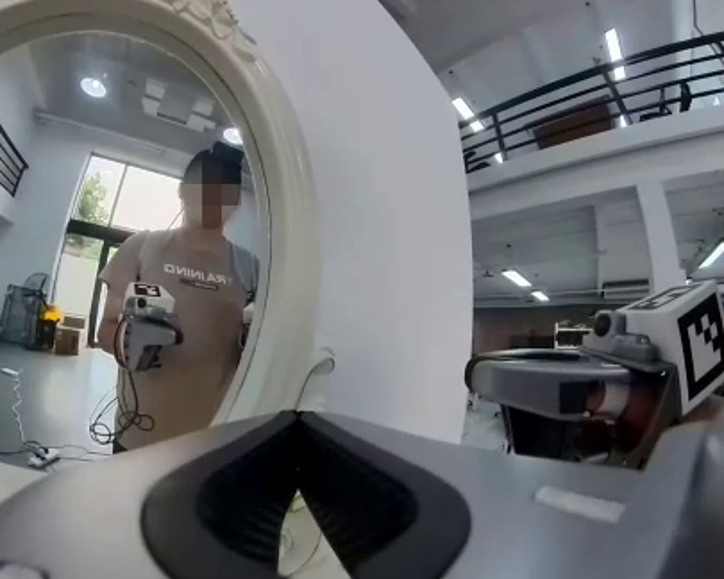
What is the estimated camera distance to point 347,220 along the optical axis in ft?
1.294

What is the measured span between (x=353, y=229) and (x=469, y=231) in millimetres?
533

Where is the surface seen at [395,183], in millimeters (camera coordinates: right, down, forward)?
(69, -200, 504)

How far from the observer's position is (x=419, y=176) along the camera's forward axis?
0.581 m

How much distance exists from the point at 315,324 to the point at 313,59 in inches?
16.94

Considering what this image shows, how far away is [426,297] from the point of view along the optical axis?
22.13 inches

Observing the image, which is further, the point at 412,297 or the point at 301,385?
the point at 412,297

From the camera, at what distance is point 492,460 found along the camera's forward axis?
0.065 m

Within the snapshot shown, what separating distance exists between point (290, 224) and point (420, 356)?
0.391m

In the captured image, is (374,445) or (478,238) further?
(478,238)

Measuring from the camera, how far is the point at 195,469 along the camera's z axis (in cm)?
5.3

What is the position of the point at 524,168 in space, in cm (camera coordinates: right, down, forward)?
(150.2, -104.9, 225.8)

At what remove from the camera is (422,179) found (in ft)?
1.948

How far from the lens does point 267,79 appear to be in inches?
9.73

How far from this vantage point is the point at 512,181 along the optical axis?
238.8 centimetres

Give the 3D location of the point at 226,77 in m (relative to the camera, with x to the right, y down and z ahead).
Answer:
(-0.140, -0.244, 0.230)

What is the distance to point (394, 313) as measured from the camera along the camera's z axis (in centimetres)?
47.3

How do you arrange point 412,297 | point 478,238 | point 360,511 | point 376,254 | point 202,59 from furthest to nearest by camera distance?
point 478,238, point 412,297, point 376,254, point 202,59, point 360,511

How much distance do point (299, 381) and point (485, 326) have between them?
18.105 ft

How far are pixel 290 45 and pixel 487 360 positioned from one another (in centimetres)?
49.3

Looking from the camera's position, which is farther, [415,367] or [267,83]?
[415,367]

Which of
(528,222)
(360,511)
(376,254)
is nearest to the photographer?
(360,511)

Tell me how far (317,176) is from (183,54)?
0.765 feet
